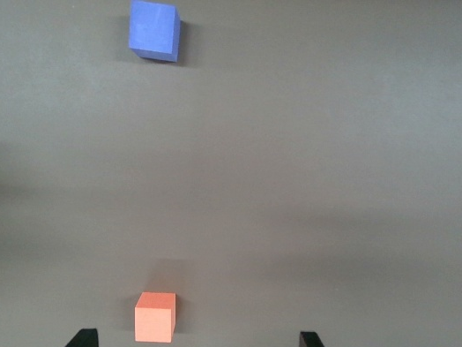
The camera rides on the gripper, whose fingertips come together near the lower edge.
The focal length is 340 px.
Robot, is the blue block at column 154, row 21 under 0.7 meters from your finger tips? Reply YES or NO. YES.
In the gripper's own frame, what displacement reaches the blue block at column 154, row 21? Left: 0.080 meters / up: 0.283 meters / forward: 0.331 meters.
